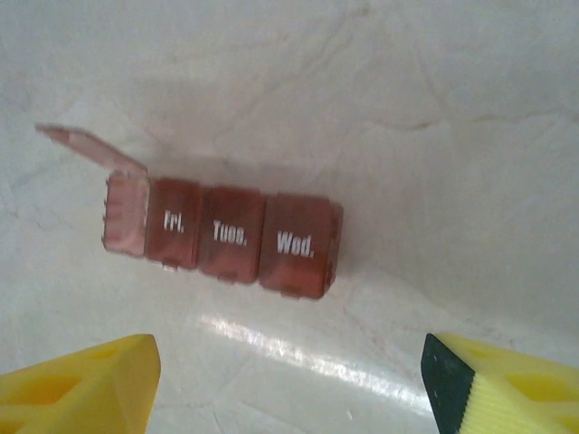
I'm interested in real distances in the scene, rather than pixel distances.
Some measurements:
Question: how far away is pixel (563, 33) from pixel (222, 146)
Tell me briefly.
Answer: Looks like 14.0 cm.

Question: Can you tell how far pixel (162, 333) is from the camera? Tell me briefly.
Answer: Its depth is about 18.8 cm.

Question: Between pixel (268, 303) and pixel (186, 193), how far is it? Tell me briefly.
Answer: ~6.3 cm

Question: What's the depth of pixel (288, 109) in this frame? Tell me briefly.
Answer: 16.1 cm.

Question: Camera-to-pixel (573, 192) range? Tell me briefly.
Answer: Around 12.4 cm.

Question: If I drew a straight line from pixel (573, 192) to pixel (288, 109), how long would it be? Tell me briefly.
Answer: I'd say 11.4 cm.

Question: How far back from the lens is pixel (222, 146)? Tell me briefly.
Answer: The camera is 17.3 cm from pixel (222, 146).

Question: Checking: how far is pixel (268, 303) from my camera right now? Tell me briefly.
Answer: 16.6 cm.

